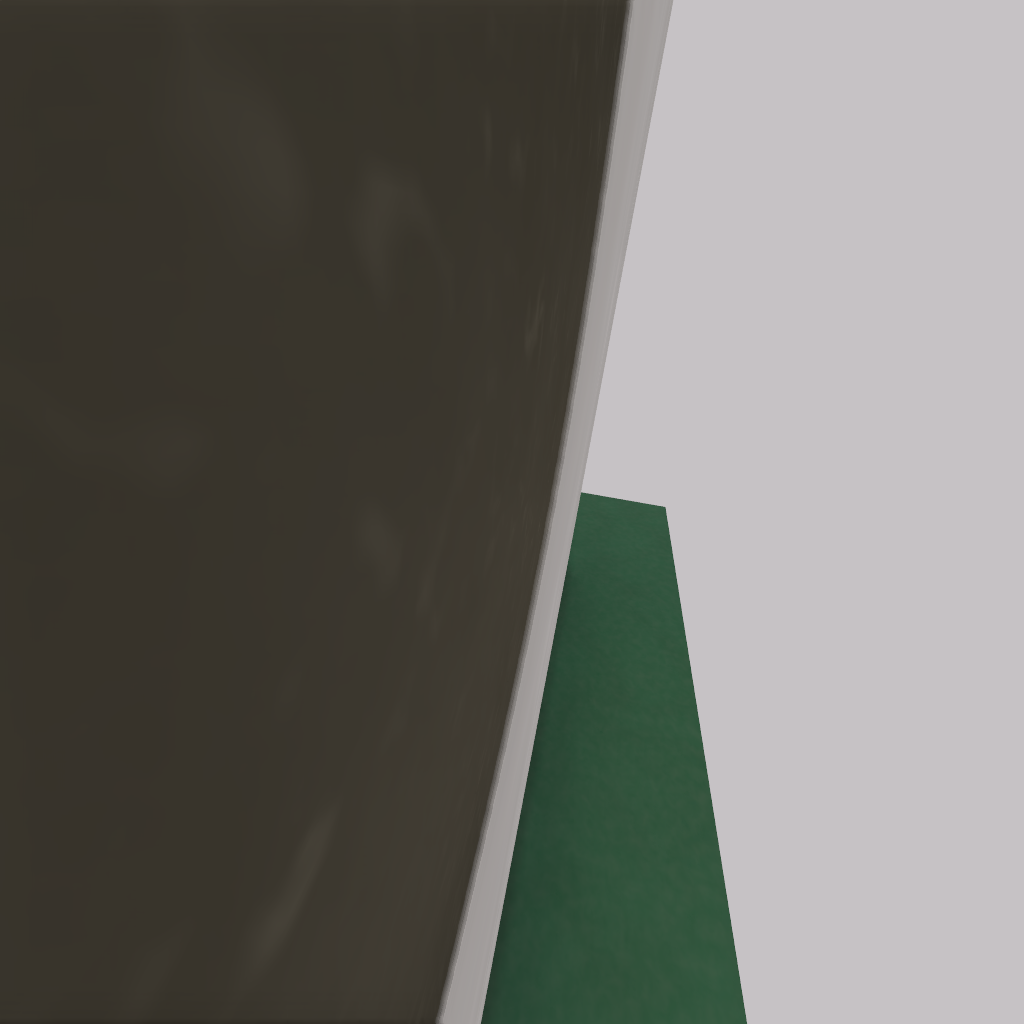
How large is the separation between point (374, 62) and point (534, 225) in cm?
26.1

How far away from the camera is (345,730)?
0.566 feet

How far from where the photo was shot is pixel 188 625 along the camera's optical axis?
0.294 ft

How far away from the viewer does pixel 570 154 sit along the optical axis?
0.44 metres

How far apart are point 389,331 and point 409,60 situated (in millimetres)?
84

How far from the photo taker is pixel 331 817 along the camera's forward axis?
17.5 centimetres

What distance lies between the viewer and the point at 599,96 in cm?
58.6

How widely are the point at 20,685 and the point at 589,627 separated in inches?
90.74

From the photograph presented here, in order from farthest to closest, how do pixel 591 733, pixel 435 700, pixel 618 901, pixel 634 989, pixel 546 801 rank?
1. pixel 591 733
2. pixel 546 801
3. pixel 618 901
4. pixel 634 989
5. pixel 435 700

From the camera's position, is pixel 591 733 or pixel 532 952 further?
pixel 591 733

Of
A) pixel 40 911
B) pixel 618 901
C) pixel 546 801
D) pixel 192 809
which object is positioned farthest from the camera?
pixel 546 801

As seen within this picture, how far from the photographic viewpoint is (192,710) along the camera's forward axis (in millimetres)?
95

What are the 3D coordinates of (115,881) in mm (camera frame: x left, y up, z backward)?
(85, -79, -84)

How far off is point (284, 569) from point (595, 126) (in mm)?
804

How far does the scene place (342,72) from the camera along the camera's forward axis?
0.340ft

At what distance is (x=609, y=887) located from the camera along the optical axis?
4.310 ft

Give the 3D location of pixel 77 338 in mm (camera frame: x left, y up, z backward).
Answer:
(68, 27, -62)

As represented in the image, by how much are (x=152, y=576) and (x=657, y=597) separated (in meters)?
2.62

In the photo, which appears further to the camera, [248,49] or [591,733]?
[591,733]

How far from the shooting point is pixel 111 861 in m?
0.08

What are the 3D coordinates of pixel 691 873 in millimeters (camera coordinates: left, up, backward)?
(-619, -1247, -1357)

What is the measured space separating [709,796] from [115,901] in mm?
2000

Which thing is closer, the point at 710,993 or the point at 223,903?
the point at 223,903
